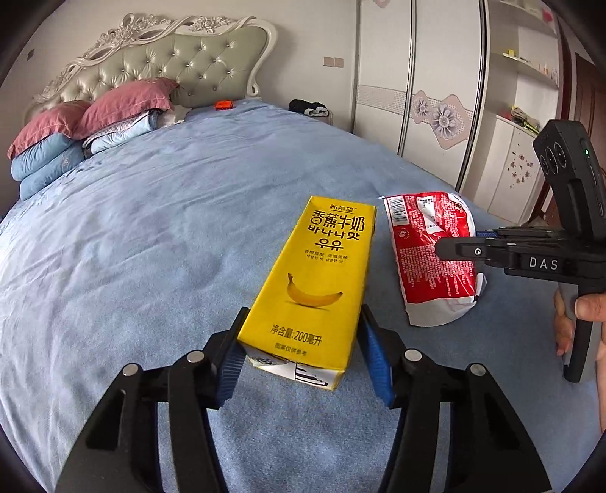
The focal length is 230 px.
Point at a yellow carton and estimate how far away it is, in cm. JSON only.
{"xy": [297, 332], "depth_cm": 9.3}
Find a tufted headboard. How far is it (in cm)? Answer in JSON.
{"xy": [209, 67], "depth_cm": 109.1}
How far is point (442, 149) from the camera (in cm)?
120.6
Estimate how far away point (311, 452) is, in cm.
8.8
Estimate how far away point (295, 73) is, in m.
1.45
